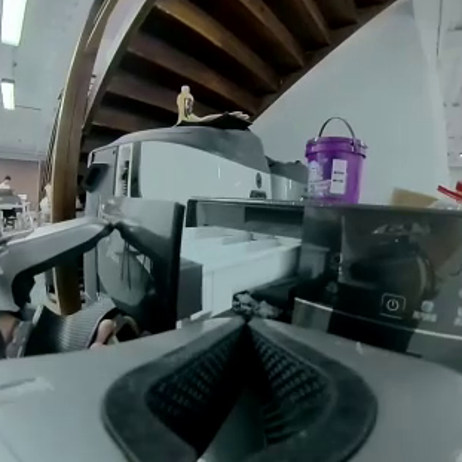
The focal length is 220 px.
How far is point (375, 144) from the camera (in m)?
1.421
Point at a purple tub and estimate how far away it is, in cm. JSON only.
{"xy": [336, 158], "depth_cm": 52.5}
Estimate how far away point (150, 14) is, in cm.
86.3
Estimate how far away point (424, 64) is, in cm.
119.4
